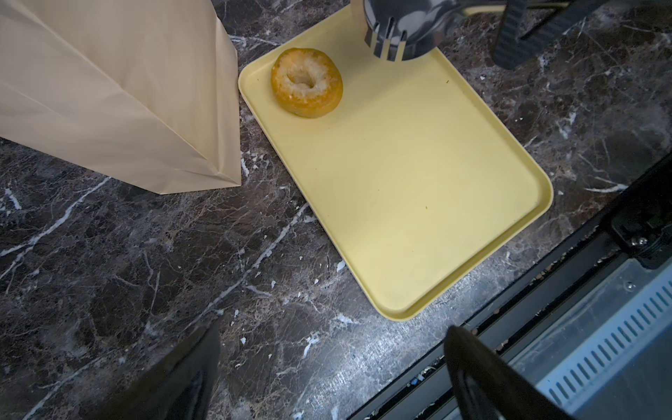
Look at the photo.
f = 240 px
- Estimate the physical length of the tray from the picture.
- I make the tray about 392 mm.
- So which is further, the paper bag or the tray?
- The tray, by depth.
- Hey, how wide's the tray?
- It measures about 274 mm.
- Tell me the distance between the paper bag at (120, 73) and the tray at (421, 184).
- Around 307 mm.
